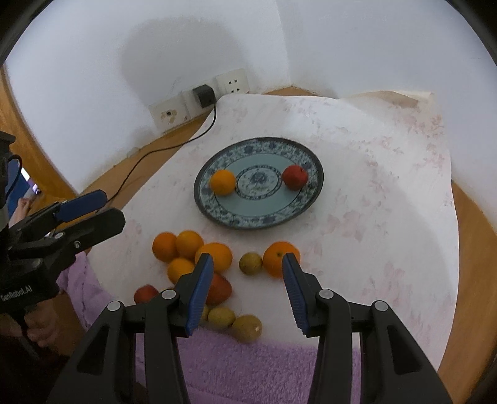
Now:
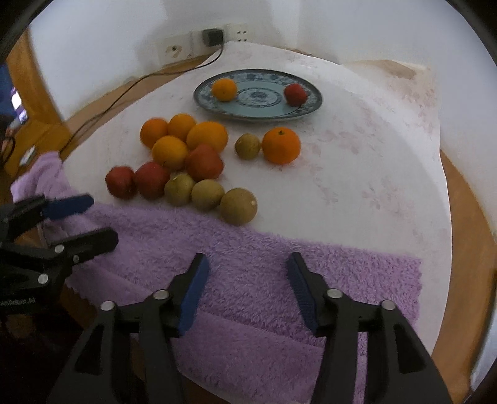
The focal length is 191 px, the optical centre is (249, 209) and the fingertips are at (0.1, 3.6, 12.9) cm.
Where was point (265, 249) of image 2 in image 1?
[268, 355]
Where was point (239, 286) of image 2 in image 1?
[251, 381]
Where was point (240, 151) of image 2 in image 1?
[244, 271]
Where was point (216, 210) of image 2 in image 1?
[229, 328]
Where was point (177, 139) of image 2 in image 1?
[187, 264]
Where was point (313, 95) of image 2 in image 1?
[314, 168]
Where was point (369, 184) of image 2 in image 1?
[370, 278]
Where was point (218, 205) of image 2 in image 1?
[231, 327]
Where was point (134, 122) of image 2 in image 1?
[144, 221]
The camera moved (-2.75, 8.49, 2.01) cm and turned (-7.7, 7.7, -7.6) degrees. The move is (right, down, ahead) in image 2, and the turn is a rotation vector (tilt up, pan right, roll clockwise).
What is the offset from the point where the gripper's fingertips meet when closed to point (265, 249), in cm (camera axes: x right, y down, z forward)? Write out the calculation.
Same point in image 1: (268, 355)
Lens distortion: too large to triangulate
Depth ≈ 12.6 cm
Right of the camera = (x - centre x) * depth / focal length = (265 - 249) * 12.6 / 191 = 1.1 cm
Down from the camera = (y - centre y) * depth / focal length = (249 - 209) * 12.6 / 191 = 2.6 cm
From the fingertips = (right, down, depth) - fingertips = (1.1, 2.6, 12.6) - (0.1, 3.6, 12.9) = (1.0, -1.0, -0.3) cm
Between the fingers? maybe
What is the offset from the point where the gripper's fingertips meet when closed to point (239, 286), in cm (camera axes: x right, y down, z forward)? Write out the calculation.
Same point in image 1: (251, 381)
Lens distortion: too large to triangulate
Depth ≈ 11.3 cm
Right of the camera ≈ -0.6 cm
Down from the camera ≈ 4.8 cm
From the fingertips = (right, down, depth) - fingertips = (-0.6, 4.8, 11.3) - (0.1, 3.6, 12.9) = (-0.7, 1.2, -1.6) cm
Between the fingers? yes
